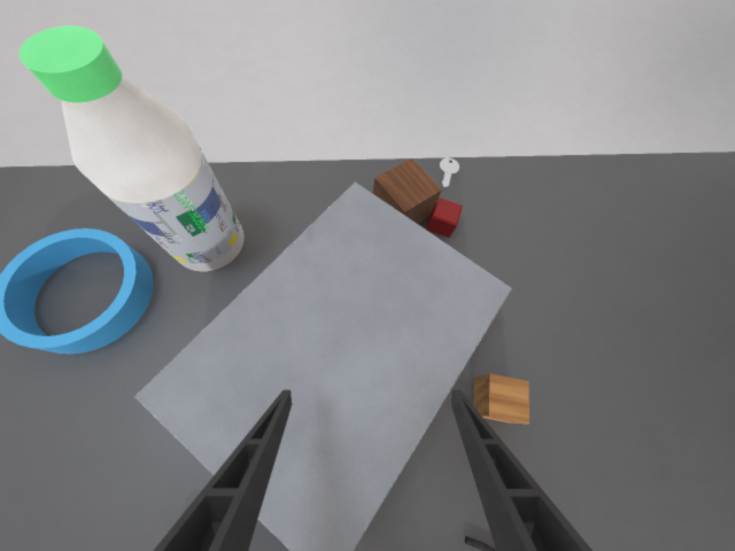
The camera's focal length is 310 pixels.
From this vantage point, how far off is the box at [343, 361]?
175 mm
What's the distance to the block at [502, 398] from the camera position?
216 mm
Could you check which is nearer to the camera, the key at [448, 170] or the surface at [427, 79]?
The key at [448, 170]
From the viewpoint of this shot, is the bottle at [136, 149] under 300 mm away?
Yes
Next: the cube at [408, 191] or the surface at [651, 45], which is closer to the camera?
The cube at [408, 191]
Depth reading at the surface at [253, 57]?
1407 mm
